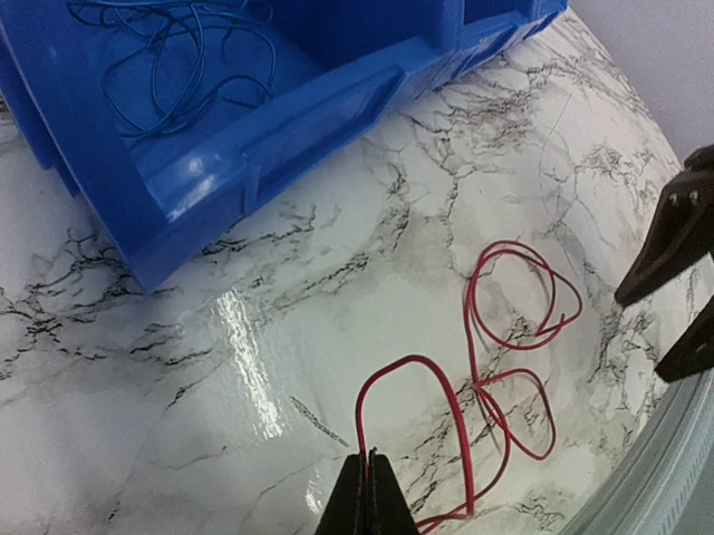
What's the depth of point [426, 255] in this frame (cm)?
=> Estimated at 17.5 centimeters.
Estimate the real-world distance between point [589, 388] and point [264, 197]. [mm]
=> 207 millimeters or so.
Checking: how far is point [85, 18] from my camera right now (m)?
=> Roughly 0.135 meters from the viewpoint.
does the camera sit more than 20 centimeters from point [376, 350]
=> No
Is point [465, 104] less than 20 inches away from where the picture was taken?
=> Yes
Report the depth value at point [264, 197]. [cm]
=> The camera is 12.1 centimeters from point [264, 197].
